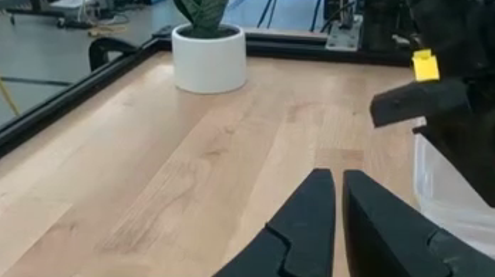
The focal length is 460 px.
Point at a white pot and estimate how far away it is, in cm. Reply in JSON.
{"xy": [208, 60], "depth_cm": 58.0}
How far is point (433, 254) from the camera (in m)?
0.066
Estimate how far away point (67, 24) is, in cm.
377.1
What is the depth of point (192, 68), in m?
0.586
